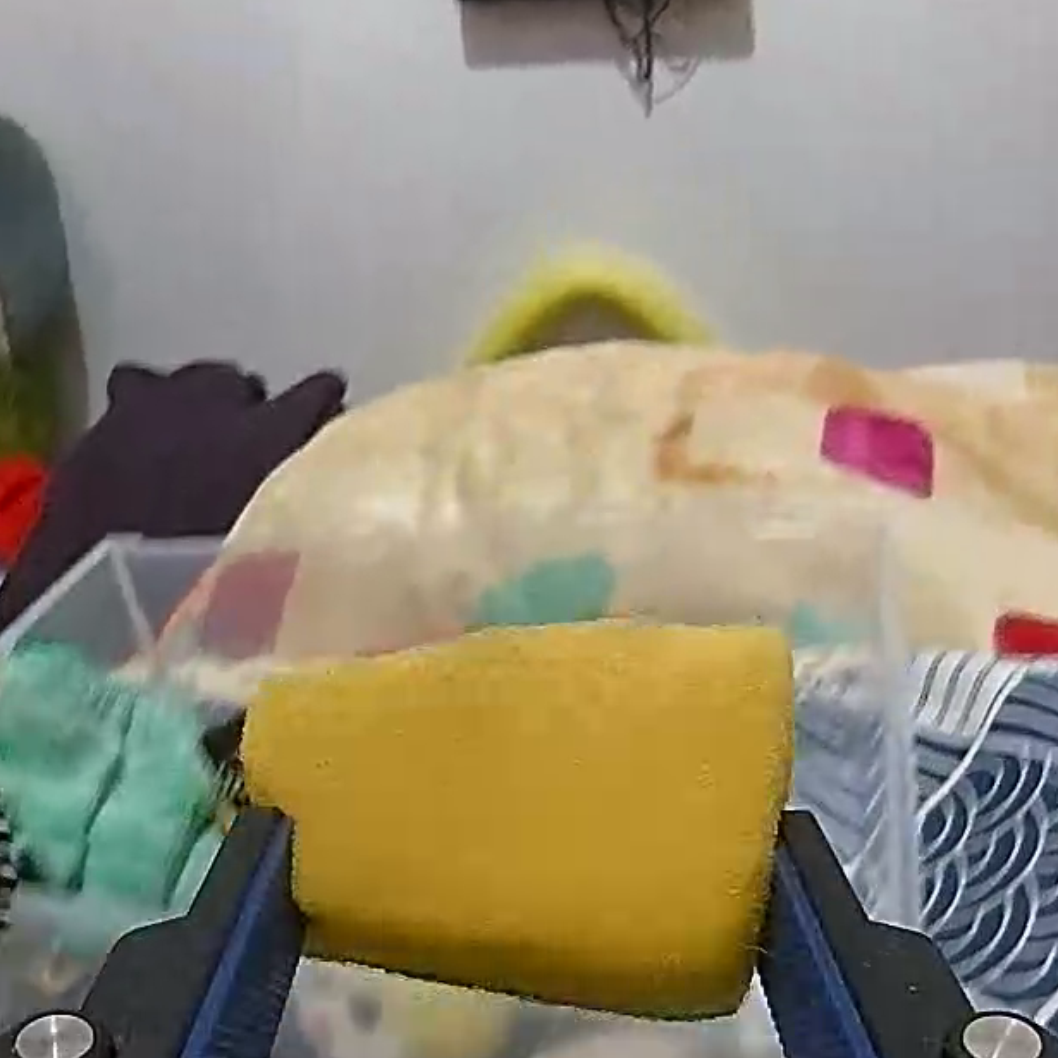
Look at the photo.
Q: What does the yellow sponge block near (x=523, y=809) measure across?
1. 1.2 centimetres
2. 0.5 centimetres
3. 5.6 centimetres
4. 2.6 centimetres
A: 3. 5.6 centimetres
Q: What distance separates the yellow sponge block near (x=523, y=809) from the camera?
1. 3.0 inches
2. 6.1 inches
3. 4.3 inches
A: 3. 4.3 inches
